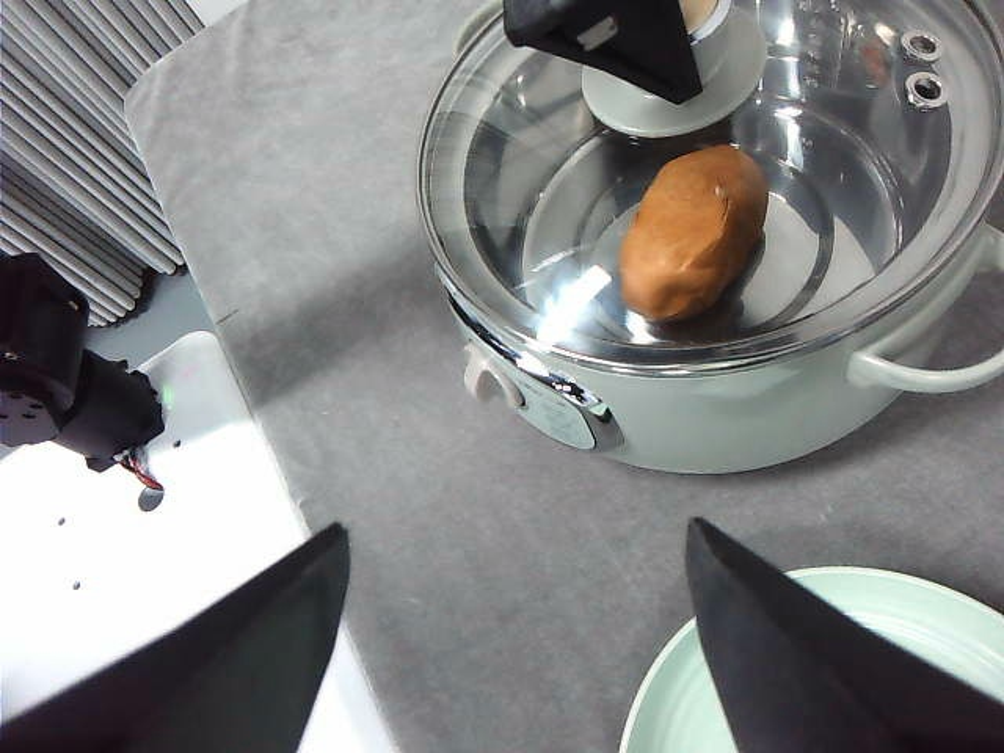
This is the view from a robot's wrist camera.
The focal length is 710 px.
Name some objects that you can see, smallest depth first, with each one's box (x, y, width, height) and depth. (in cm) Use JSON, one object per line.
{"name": "brown bread roll", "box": [620, 146, 147, 174], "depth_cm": 31.9}
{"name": "light green plate", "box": [620, 566, 384, 187], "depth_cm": 32.4}

